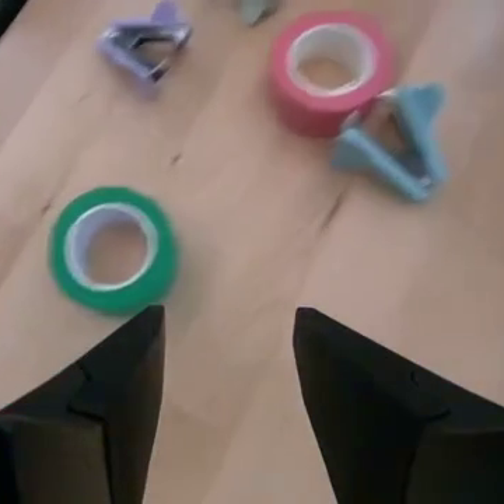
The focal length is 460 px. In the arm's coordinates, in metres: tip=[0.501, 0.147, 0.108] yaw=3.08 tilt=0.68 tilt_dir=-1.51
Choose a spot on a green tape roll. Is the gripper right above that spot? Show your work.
Green tape roll: pixel (105, 207)
Where the gripper would land: (237, 365)
Gap right in the image ≈ -0.062 m
Gap up in the image ≈ 0.072 m
Image right, in the arm's axes = (cos(yaw), sin(yaw)) = (cos(3.08), sin(3.08)) = (-0.998, 0.062)
Image up, in the arm's axes = (-sin(yaw), cos(yaw)) = (-0.062, -0.998)
Move = gap right × image right + gap up × image up = -0.062 × (-0.998, 0.062) + 0.072 × (-0.062, -0.998) = (0.057, -0.076) m
Target = tip + move = (0.501, 0.147) + (0.057, -0.076) = (0.558, 0.071) m
Length of the move = √(0.057² + (-0.076)²) = 0.095 m
Lined up (within 0.02 m)? 0.095 ≥ 0.02, so no
